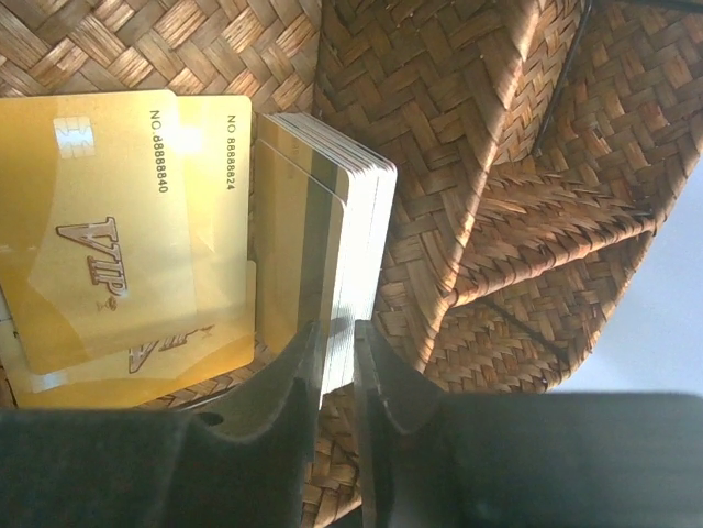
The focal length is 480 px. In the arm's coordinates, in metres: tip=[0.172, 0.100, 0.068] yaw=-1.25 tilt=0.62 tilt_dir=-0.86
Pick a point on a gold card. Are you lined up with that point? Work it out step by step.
Gold card: pixel (69, 158)
Spot straight below the gripper: (283, 287)
Offset right in the picture ≈ -0.049 m
Offset up in the picture ≈ 0.052 m
Picture right, in the arm's axes = (cos(yaw), sin(yaw)) = (cos(-1.25), sin(-1.25)) = (0.315, -0.949)
Picture up, in the arm's axes = (-sin(yaw), cos(yaw)) = (0.949, 0.315)
Move = offset right × picture right + offset up × picture up = -0.049 × (0.315, -0.949) + 0.052 × (0.949, 0.315) = (0.034, 0.063) m
New position = tip + move = (0.172, 0.100) + (0.034, 0.063) = (0.206, 0.163) m
Length of the move = √(0.034² + 0.063²) = 0.072 m
Lined up (within 0.02 m)? 0.072 ≥ 0.02, so no
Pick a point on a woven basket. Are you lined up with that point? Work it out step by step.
Woven basket: pixel (538, 105)
Spot straight below the gripper: (283, 287)
Offset right in the picture ≈ 0.172 m
Offset up in the picture ≈ 0.022 m
Picture right, in the arm's axes = (cos(yaw), sin(yaw)) = (cos(-1.25), sin(-1.25)) = (0.315, -0.949)
Picture up, in the arm's axes = (-sin(yaw), cos(yaw)) = (0.949, 0.315)
Move = offset right × picture right + offset up × picture up = 0.172 × (0.315, -0.949) + 0.022 × (0.949, 0.315) = (0.075, -0.156) m
New position = tip + move = (0.172, 0.100) + (0.075, -0.156) = (0.247, -0.056) m
Length of the move = √(0.075² + (-0.156)²) = 0.173 m
Lined up (within 0.02 m)? 0.173 ≥ 0.02, so no
